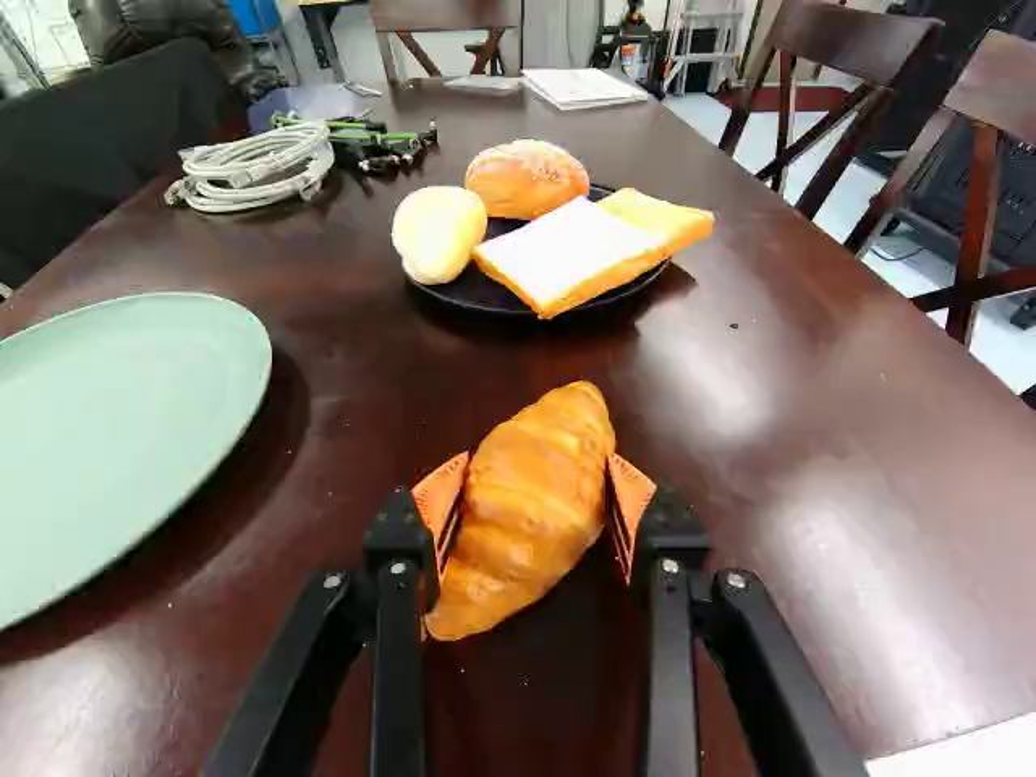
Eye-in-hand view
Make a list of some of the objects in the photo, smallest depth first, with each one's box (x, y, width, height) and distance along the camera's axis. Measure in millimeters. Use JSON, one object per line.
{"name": "round bread bun", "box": [392, 186, 95, 99], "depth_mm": 297}
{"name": "black plate", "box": [408, 185, 261, 132], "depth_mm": 310}
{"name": "round bread bun", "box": [465, 139, 124, 81], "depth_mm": 342}
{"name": "coiled white cable", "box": [163, 121, 170, 93], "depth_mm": 441}
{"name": "brown wooden chair", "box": [719, 0, 223, 219], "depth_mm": 545}
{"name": "white paper stack", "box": [523, 68, 126, 42], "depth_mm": 749}
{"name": "white paper stack", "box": [444, 74, 79, 20], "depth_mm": 811}

